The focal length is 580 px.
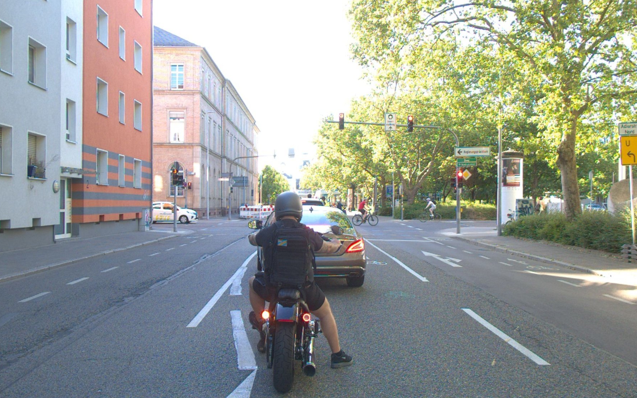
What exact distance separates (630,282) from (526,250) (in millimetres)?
6909

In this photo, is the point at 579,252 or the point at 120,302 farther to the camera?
the point at 579,252

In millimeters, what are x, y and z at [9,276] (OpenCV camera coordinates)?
(-6436, 1533, 12097)

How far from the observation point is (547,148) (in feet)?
70.7

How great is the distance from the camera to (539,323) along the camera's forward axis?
762 cm

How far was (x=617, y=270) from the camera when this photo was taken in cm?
1331

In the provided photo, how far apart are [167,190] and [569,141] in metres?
34.7

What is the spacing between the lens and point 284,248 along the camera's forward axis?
4.86 meters

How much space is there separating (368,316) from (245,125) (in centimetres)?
7374

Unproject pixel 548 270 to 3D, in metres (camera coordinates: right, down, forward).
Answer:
(5.61, 1.65, 14.14)

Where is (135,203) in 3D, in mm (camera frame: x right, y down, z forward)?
(-8914, 213, 28312)

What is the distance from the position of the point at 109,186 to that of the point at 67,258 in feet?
31.1

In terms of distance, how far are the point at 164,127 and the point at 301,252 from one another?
149ft

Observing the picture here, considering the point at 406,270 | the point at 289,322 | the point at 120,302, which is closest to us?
the point at 289,322

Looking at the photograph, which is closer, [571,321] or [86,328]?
[86,328]

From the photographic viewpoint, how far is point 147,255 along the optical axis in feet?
56.5

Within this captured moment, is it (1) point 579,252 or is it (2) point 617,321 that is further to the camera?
(1) point 579,252

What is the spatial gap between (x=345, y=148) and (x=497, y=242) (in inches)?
2211

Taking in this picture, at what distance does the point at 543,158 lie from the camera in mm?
21827

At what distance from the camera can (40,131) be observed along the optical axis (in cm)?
1824

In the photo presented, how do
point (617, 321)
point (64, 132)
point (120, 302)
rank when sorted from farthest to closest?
point (64, 132)
point (120, 302)
point (617, 321)

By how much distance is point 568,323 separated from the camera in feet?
25.3

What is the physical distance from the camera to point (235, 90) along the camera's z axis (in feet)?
215
